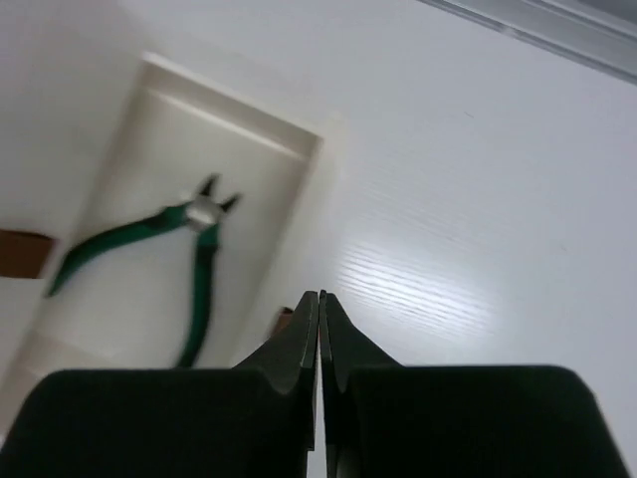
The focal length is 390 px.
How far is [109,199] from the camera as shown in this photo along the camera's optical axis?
0.939 ft

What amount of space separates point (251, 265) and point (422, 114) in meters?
0.170

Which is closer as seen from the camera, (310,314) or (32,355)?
(310,314)

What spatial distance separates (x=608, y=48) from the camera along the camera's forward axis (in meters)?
0.287

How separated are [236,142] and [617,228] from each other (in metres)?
0.296

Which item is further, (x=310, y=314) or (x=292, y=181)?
(x=292, y=181)

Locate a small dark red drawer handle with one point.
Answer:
(287, 321)

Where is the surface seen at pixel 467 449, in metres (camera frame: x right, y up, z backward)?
(0.011, -0.016, -0.030)

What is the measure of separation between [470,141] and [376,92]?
0.260 ft

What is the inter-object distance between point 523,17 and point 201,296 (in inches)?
12.20

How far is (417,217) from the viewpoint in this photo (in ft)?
0.965

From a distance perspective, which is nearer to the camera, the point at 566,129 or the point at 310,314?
the point at 310,314

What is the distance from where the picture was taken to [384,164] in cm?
29.1

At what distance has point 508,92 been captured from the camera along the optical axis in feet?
0.956

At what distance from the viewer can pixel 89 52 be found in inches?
10.43

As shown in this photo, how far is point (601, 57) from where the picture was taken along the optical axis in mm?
288

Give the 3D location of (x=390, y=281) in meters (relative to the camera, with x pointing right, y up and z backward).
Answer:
(0.049, -0.028, -0.295)

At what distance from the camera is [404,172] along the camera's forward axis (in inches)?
11.50
